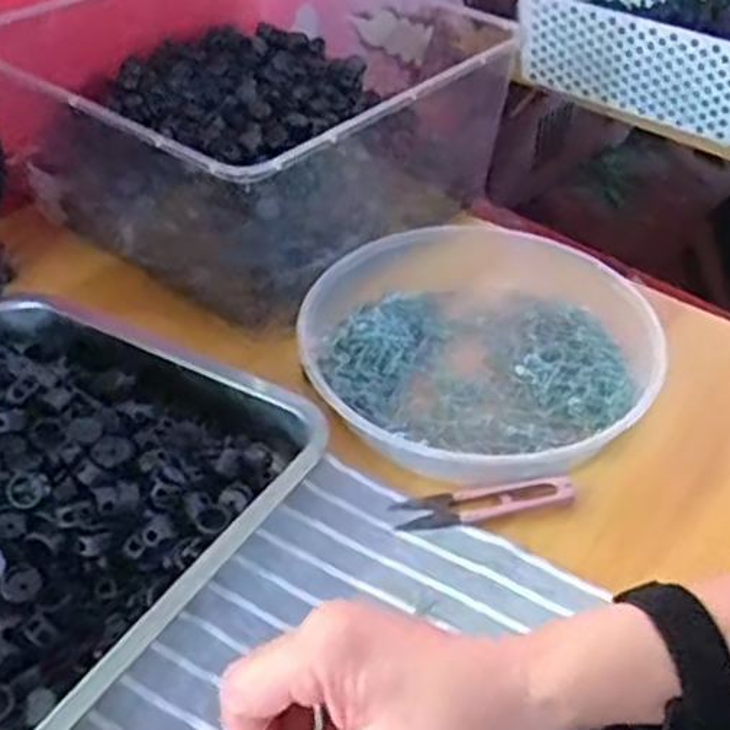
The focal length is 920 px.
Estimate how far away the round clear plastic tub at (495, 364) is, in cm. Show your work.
Edges: (299, 354), (668, 354)
Physical size ≈ 24.0 cm
Size in pixels = 668 − 299 = 369 px
Distance = focal length × physical size ÷ size in pixels = 920 × 24.0 ÷ 369 = 59.8 cm
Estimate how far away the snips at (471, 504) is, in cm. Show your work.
Edges: (392, 511), (574, 487)
Physical size ≈ 10.3 cm
Size in pixels = √((574 − 392)² + (511 − 487)²) = 184 px
Distance = focal length × physical size ÷ size in pixels = 920 × 10.3 ÷ 184 = 51.5 cm
